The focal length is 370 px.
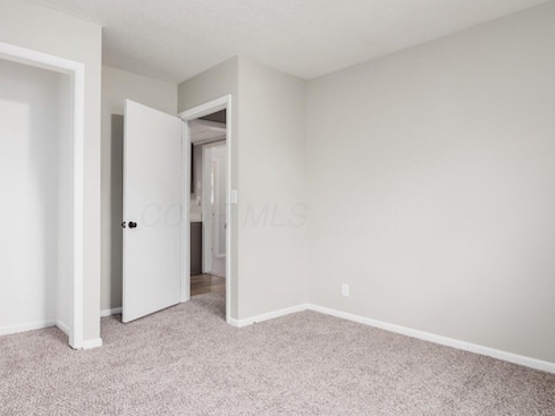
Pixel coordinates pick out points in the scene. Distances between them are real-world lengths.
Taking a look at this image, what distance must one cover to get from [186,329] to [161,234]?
1015 mm

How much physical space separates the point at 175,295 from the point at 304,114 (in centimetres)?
240

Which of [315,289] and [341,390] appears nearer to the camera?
[341,390]

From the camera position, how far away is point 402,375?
2487mm

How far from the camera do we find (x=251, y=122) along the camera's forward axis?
11.3 feet

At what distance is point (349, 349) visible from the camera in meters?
2.91

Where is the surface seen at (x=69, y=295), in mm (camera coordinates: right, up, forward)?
(-1613, -676, 2651)

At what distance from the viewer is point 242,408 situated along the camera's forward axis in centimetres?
192

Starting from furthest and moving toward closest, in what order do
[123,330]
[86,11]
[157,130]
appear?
[157,130]
[123,330]
[86,11]

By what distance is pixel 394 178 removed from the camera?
3.46 meters

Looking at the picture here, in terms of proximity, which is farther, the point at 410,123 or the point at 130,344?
the point at 410,123

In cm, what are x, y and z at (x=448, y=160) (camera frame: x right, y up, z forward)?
(132, 37, 316)

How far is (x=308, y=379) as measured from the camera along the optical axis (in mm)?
2327

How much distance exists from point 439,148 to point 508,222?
2.43 feet

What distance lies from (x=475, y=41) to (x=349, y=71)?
3.49 ft

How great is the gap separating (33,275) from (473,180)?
3663 mm

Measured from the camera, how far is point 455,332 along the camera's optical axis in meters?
3.11

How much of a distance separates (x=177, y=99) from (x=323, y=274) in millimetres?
2499

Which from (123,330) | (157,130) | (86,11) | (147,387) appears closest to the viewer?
(147,387)

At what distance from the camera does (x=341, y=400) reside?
2.09 metres

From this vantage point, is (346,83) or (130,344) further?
(346,83)

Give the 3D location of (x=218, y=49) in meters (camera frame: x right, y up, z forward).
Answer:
(-0.53, 1.39, 3.24)

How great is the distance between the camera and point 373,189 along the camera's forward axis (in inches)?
142
